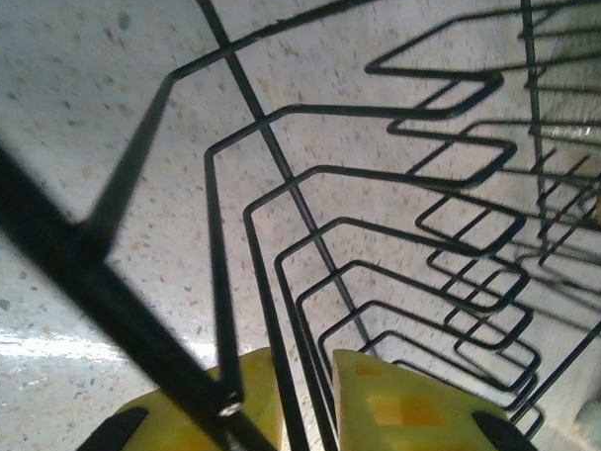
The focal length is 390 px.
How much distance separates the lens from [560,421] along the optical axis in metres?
0.44

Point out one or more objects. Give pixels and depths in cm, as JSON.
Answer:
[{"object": "divider prongs", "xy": [431, 228], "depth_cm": 23.3}]

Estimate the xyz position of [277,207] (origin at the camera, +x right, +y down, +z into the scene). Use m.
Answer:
(-0.011, -0.008, 0.175)

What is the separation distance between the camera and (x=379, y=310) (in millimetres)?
230

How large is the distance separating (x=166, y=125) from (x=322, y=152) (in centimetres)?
7.0

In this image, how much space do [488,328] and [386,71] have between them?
222 mm

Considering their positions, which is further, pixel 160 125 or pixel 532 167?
pixel 532 167

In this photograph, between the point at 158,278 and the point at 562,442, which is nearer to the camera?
the point at 158,278

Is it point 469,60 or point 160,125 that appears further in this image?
point 469,60

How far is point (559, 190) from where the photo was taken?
293mm

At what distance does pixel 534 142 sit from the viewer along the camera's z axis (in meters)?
0.26

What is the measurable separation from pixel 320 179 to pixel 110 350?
11.7 centimetres

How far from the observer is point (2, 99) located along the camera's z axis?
0.386 ft

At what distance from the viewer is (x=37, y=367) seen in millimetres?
143

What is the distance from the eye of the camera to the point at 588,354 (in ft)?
1.40

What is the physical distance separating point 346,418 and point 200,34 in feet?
0.44

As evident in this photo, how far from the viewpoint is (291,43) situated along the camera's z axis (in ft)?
0.52

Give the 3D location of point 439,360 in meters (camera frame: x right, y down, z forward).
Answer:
(0.101, 0.098, 0.277)
